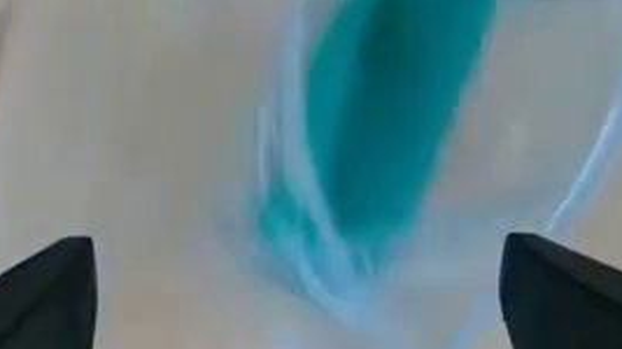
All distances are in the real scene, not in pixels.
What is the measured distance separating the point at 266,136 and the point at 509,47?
0.106m

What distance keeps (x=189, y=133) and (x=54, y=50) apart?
0.193 ft

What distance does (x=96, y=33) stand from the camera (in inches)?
10.81

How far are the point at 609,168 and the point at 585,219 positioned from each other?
0.077ft

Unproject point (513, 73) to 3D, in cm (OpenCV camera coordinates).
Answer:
(8.0, -4.1, 31.0)

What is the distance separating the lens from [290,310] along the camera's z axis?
0.280 meters

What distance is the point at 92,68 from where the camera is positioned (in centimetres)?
27.3

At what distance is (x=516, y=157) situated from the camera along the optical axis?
1.004ft

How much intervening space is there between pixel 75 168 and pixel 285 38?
93 mm

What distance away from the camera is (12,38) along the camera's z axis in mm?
268

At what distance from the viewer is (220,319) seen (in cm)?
27.4

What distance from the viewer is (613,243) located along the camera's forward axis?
311mm

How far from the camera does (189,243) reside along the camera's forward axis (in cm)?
27.5

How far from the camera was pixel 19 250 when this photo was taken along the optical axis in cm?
26.1

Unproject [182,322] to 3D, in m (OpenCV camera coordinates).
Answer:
(-0.047, 0.053, 0.271)

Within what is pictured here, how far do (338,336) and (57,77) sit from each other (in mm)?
141

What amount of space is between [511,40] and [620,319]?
243 millimetres

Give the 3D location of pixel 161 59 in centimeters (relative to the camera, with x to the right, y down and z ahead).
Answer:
(-5.6, -4.4, 27.9)
